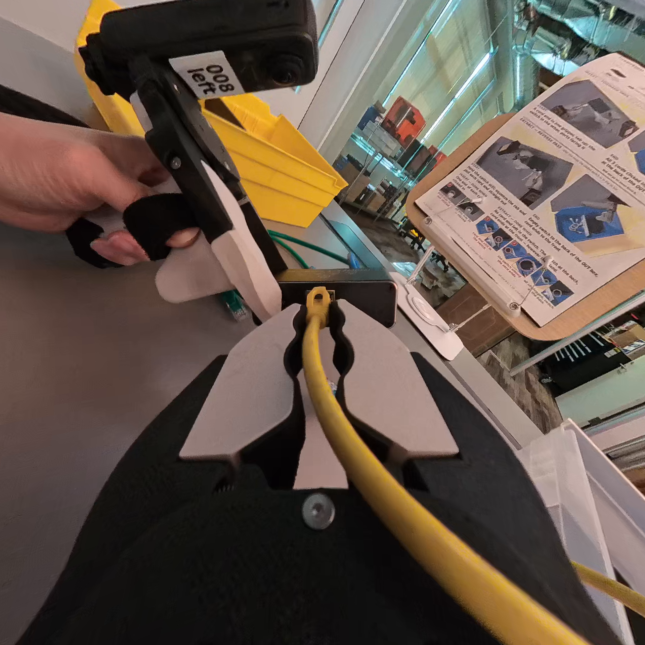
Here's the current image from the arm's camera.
The loose green plug near (235, 307) to the yellow bin near (279, 164), how far?
Around 212 mm

Does the instruction board near (541, 195) fall at a range of less than 300 mm from the camera? Answer yes or no.
No

The yellow bin near (279, 164) farther than the loose green plug near (235, 307) by?
Around 101 mm

Camera-to-switch near (366, 293) range?
Around 156 mm

